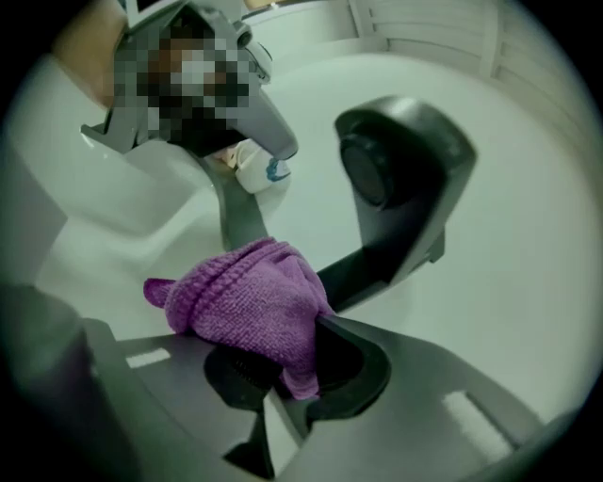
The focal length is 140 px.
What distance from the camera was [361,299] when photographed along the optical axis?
102mm

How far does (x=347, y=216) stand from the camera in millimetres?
208

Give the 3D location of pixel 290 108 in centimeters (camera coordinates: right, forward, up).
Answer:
(-4.7, 44.8, 52.7)

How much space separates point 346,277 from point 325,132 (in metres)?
0.362

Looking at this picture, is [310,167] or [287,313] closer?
[287,313]

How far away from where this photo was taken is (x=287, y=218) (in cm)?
24.9

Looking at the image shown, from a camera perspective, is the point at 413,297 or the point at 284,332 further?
the point at 413,297

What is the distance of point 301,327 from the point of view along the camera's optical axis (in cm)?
7.8

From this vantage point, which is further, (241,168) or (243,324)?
(241,168)

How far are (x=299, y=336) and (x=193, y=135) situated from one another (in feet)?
0.575

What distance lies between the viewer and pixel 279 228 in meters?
0.248

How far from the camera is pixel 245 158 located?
0.243 metres

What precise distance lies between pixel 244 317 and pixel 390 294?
0.164m

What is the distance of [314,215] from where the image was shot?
0.231 meters

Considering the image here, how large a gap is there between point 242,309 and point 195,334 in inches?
1.16

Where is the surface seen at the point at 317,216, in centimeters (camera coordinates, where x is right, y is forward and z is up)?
(2.5, 22.8, 3.8)

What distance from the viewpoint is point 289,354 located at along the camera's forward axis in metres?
0.064

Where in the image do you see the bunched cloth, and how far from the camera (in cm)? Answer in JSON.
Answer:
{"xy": [250, 301], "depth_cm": 6.7}
